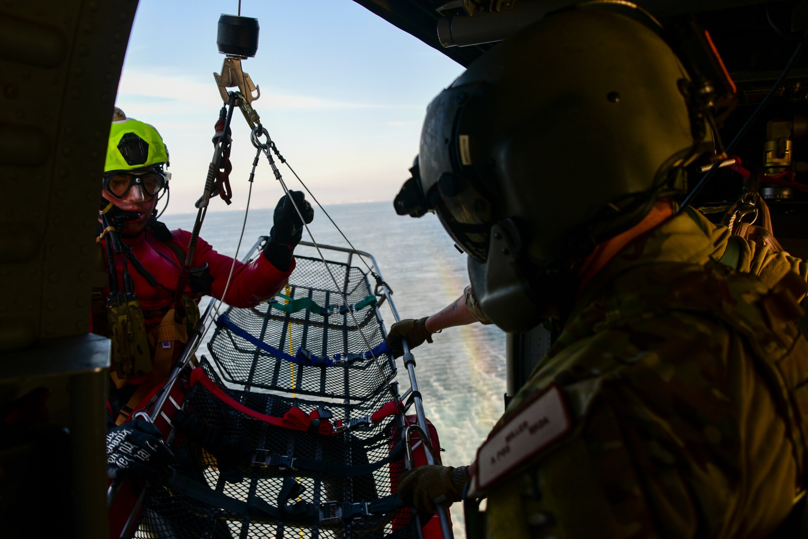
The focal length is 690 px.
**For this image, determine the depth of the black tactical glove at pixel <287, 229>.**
181.6 cm

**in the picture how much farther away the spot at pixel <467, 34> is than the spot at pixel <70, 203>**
60.2 cm

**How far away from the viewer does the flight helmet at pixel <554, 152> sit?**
76.3 cm

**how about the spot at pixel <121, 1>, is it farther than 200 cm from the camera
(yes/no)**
no

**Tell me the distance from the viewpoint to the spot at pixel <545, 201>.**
77.3 cm

